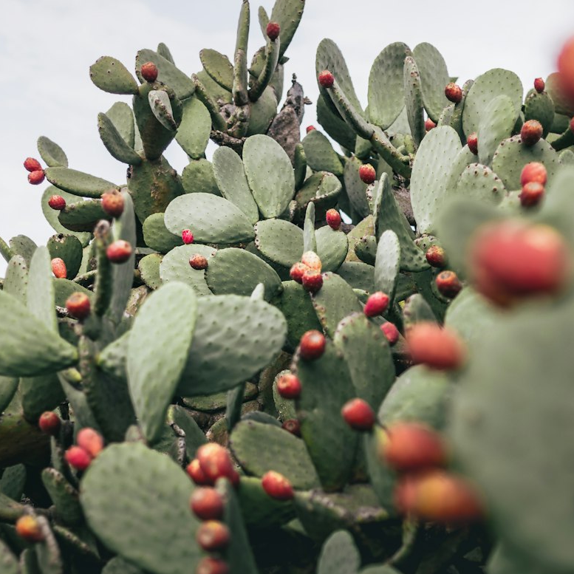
Q1. Depth estimate for the red prickly pear fruit at 518,262, please. Report lengths in inches. Number only.
A1. 25.5

Q2. Could you tell me how far apart the red prickly pear fruit at 518,262 and the spot at pixel 499,437 really are? Report lengths in inches. Number only.
A2. 4.4

Q3. Can you tell how far the spot at pixel 555,298 is from the camera? Report lengths in inches. Number only.
A3. 26.2

Q4. does the spot at pixel 516,501 exceed 60 in in distance from the camera
(Y/N)
A4. N

Q5. what depth is the spot at pixel 499,437 at
Report lengths in inches. Number only.
A5. 26.2

Q6. how far away is the spot at pixel 570,469 from the camera in this shot
Report lengths in inches. Number only.
A6. 26.5

